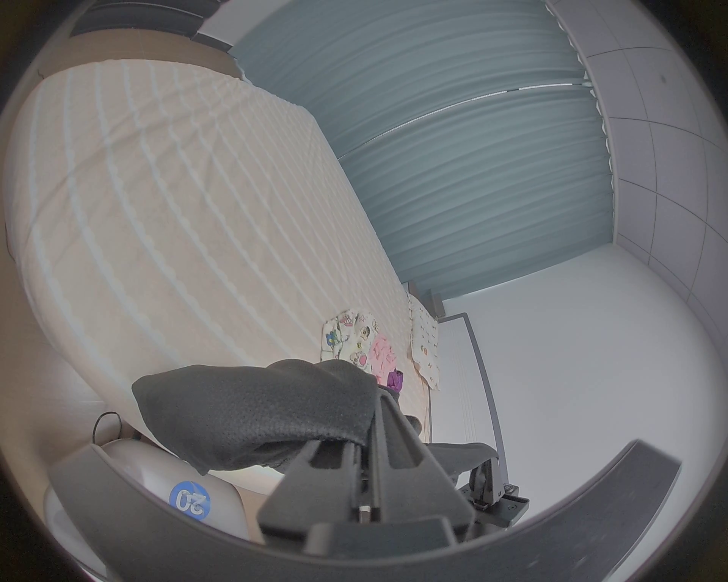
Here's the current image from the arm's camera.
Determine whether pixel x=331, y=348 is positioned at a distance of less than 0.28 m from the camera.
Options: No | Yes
No

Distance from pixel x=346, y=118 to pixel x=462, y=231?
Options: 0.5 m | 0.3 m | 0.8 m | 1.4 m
1.4 m

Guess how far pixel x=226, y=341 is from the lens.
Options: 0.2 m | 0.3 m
0.3 m

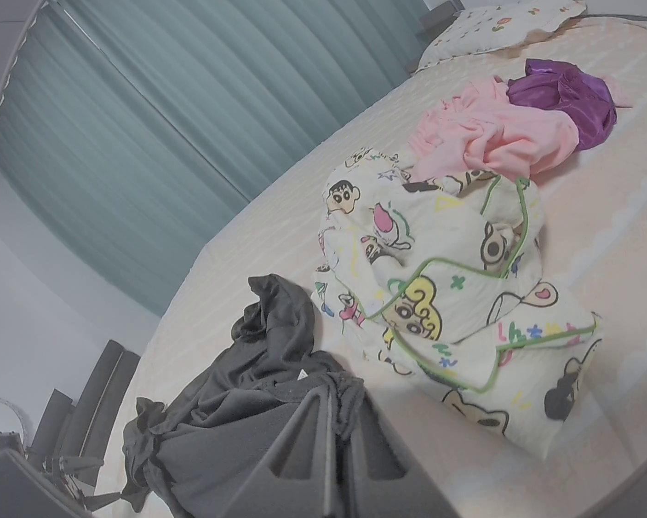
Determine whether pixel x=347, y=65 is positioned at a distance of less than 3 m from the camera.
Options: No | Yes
Yes

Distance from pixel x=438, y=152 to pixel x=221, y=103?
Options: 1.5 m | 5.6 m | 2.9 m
1.5 m

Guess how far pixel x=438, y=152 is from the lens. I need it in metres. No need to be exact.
0.2 m

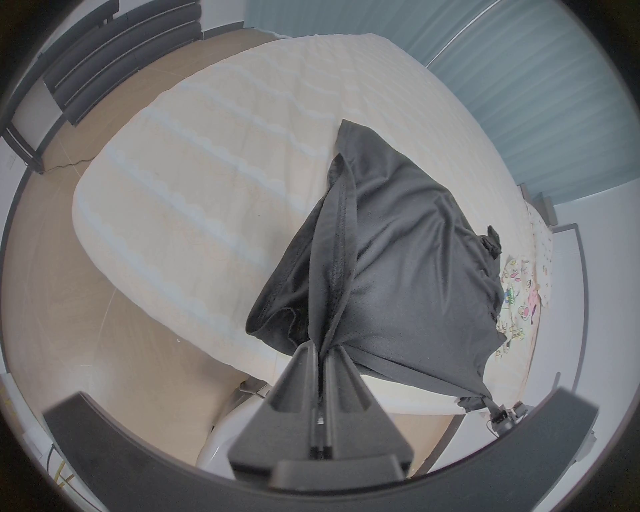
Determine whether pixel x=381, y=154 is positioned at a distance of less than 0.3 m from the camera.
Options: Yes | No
Yes

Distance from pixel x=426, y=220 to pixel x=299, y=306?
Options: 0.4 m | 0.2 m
0.2 m

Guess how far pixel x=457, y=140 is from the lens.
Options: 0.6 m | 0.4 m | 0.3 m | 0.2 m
0.4 m

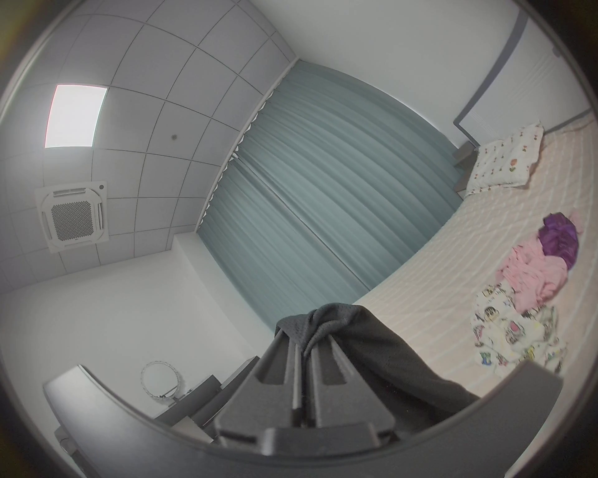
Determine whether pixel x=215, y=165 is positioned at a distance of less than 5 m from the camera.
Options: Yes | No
Yes

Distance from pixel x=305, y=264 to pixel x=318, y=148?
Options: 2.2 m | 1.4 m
1.4 m

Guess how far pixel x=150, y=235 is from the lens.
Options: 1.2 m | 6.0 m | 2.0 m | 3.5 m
2.0 m

